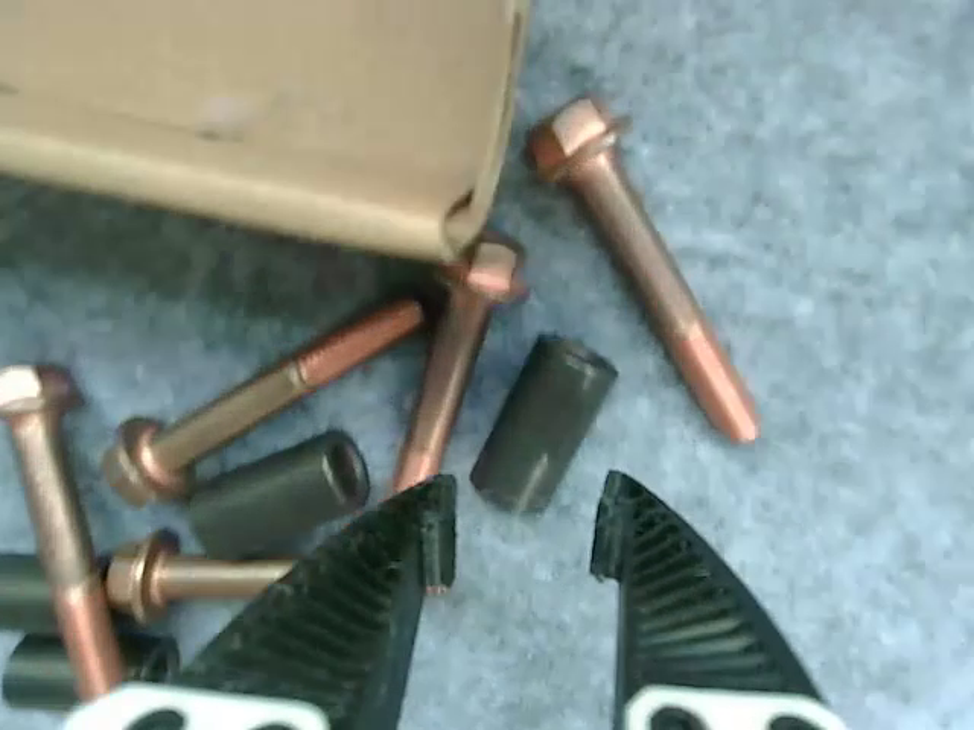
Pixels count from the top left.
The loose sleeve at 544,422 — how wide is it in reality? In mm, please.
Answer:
17 millimeters.
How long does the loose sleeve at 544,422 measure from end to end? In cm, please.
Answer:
3.9 centimeters.
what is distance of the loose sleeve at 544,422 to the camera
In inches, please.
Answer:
5.4 inches.
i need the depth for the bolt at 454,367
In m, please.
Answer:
0.135 meters.
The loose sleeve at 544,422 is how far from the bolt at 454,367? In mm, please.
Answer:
21 millimeters.
